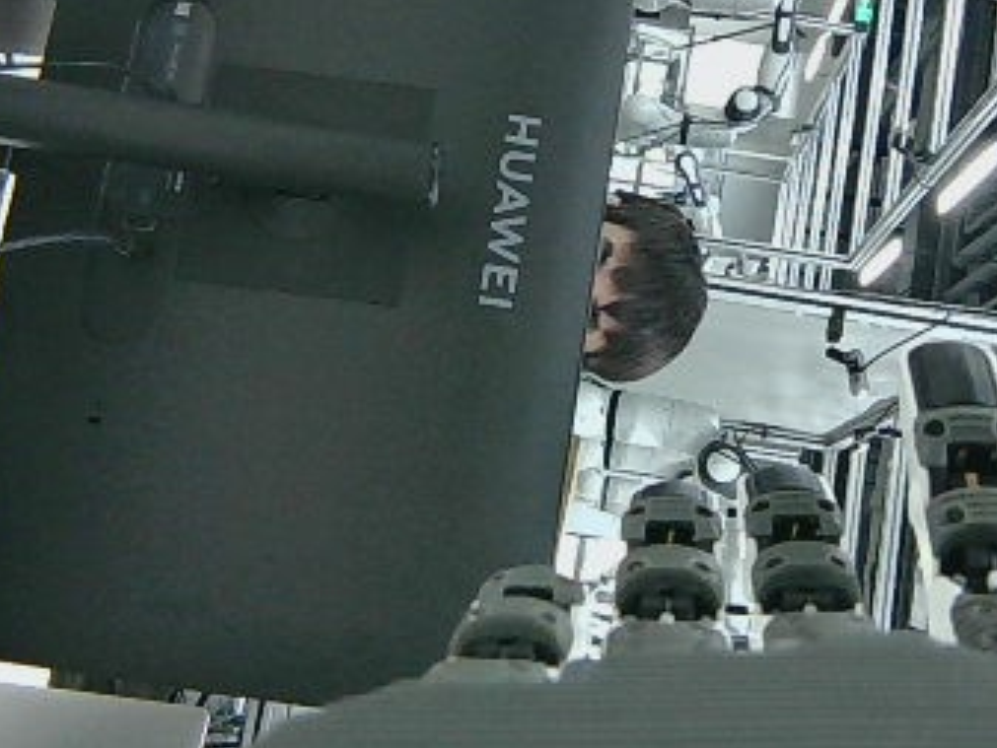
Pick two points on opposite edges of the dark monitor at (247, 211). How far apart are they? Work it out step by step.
Actual span ≈ 31.5 cm
Edge pixels: (20, 179), (594, 261)
Span in pixels = √((594 - 20)² + (261 - 179)²) = 580 px
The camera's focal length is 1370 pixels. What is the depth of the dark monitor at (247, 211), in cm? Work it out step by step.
Distance = focal length × actual span / span in pixels = 1370 × 31.5 / 580 = 74.4 cm
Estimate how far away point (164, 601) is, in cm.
69.9
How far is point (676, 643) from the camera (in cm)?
18.0
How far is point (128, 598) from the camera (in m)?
0.700
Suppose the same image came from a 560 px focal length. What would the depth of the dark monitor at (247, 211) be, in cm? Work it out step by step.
Distance = focal length × actual span / span in pixels = 560 × 31.5 / 580 = 30.4 cm
